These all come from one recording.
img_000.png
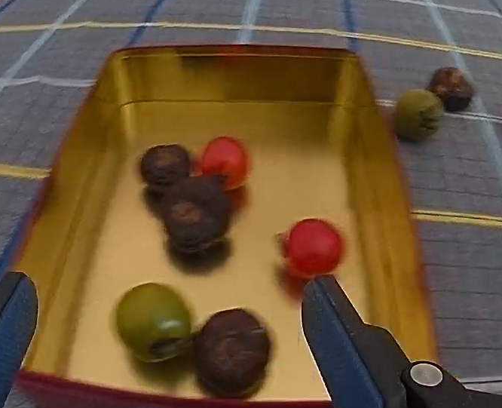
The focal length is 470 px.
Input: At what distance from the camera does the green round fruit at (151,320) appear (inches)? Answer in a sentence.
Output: By my estimate, the green round fruit at (151,320) is 7 in from the camera.
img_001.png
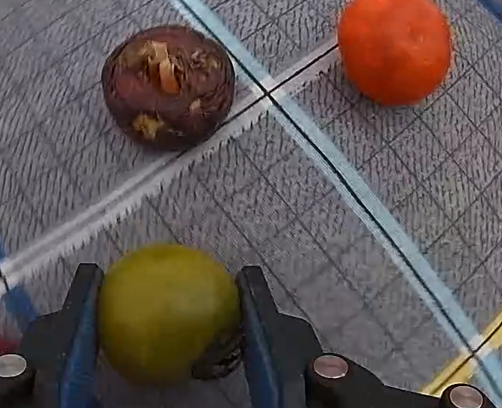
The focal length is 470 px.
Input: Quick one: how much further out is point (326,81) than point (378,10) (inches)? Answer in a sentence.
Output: Relative to the camera, point (326,81) is deeper than point (378,10) by 1 in.
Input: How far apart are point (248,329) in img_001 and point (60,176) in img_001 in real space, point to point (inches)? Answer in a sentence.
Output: The direct distance between point (248,329) in img_001 and point (60,176) in img_001 works out to 3 in.
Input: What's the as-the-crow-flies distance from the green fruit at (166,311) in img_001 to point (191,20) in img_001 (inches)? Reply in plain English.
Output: Straight-line distance, the green fruit at (166,311) in img_001 to point (191,20) in img_001: 4 in.
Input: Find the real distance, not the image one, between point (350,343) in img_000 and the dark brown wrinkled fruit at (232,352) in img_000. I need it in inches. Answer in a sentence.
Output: As the crow flies, point (350,343) in img_000 to the dark brown wrinkled fruit at (232,352) in img_000 is 4 in.
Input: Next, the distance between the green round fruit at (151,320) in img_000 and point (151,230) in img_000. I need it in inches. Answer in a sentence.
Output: Between the green round fruit at (151,320) in img_000 and point (151,230) in img_000, the distance is 3 in.
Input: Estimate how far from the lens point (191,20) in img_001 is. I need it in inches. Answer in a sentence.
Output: Along the camera's viewing axis, point (191,20) in img_001 is 6 in out.
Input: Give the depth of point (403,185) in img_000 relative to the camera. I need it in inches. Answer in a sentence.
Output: By my estimate, point (403,185) in img_000 is 9 in from the camera.
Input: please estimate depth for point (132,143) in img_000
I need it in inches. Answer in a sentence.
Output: By my estimate, point (132,143) in img_000 is 12 in from the camera.
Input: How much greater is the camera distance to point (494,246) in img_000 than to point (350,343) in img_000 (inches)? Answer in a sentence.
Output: Relative to the camera, point (494,246) in img_000 is deeper than point (350,343) in img_000 by 6 in.
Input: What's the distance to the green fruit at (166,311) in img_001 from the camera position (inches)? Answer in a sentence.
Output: The depth of the green fruit at (166,311) in img_001 is 4 in.
